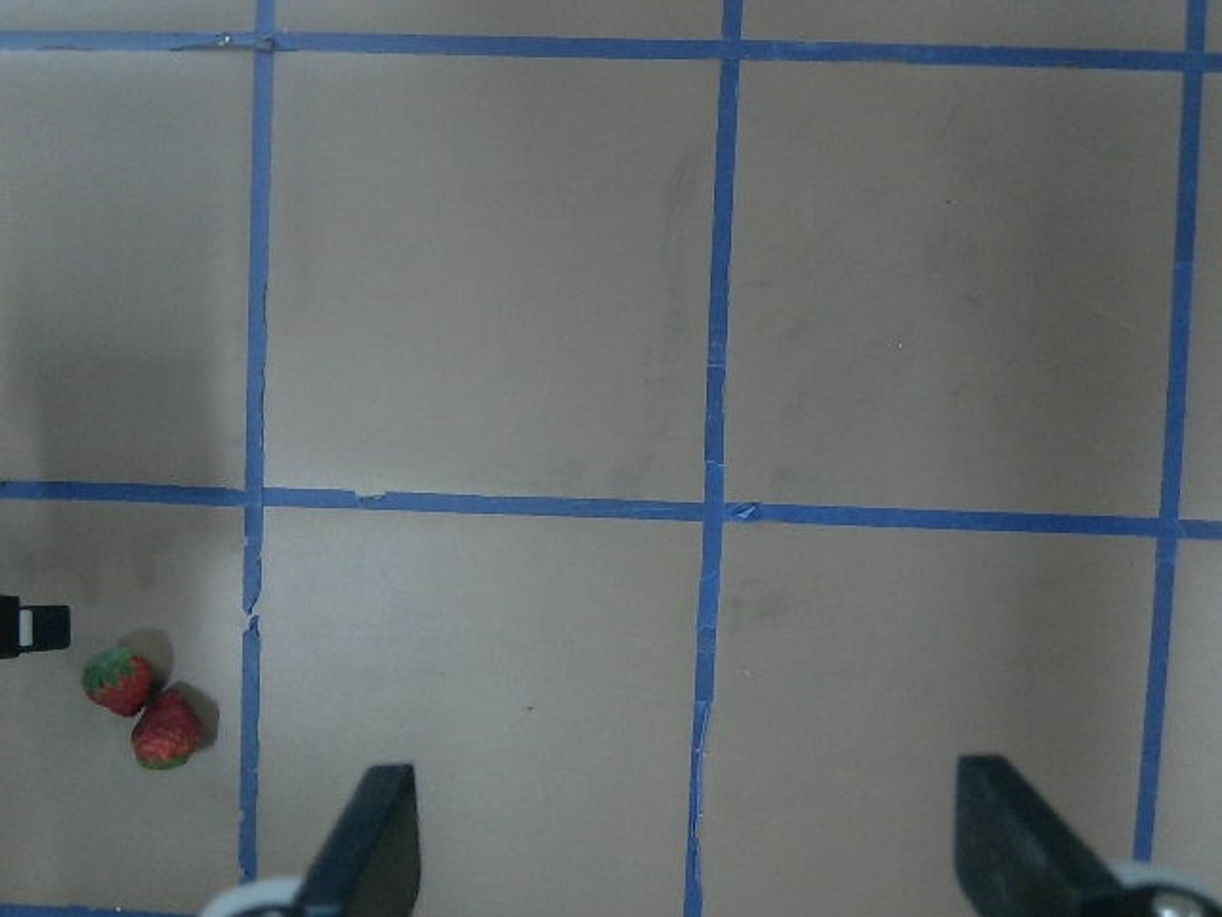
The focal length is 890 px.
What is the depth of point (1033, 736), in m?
0.471
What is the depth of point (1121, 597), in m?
0.466
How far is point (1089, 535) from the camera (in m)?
0.464
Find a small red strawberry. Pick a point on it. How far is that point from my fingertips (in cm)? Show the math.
Where the fingertips would meet: pixel (681, 781), depth ~ 16.0 cm
Small red strawberry: pixel (117, 679), depth ~ 46.4 cm
Forward = object depth - fingertip depth = 46.4 - 16.0 = 30.4 cm
Right of the fingertips ~ -27.3 cm
Down from the fingertips ~ 5.6 cm
Straight-line distance = sqrt(forward**2 + right**2 + down**2) = sqrt(30.4**2 + (-27.3)**2 + 5.6**2) = 41.2 cm
